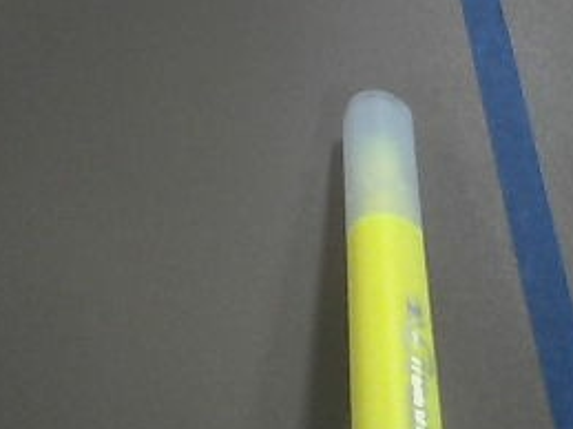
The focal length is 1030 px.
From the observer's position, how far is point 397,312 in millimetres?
192

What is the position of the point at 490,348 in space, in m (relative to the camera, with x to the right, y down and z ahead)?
(0.042, 0.028, 0.214)

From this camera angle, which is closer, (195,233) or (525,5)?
(195,233)

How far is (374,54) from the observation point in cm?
24.2

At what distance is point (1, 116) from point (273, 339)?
0.264 feet

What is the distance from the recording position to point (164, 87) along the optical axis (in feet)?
0.779

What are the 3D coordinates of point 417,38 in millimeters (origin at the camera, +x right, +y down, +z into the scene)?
(31, -42, 244)

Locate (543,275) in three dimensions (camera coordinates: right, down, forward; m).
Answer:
(0.055, 0.013, 0.221)

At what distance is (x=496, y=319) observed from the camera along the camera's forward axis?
216mm

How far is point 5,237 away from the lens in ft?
0.730

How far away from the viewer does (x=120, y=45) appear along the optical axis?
0.242 meters

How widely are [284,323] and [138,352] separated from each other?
0.030m

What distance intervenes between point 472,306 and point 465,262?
0.39 inches

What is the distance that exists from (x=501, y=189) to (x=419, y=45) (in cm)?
4.1

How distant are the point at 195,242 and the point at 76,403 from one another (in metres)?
0.041

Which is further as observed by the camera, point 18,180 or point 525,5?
point 525,5

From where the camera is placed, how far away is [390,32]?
0.245m

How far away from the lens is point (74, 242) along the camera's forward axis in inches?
8.75

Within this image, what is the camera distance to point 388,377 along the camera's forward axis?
0.185 metres

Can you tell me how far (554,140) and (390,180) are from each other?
4.8 cm
